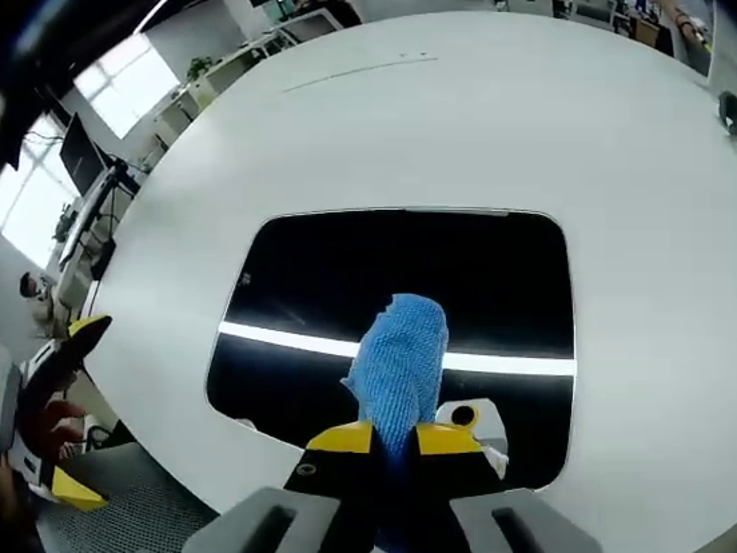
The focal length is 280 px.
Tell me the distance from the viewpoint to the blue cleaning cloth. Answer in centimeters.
Its depth is about 10.3 centimeters.
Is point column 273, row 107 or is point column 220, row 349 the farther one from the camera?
The more distant is point column 273, row 107.
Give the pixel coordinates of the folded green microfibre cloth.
I can't find the folded green microfibre cloth in this picture.
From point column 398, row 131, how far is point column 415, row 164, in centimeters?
Somewhere around 5.9 centimeters.
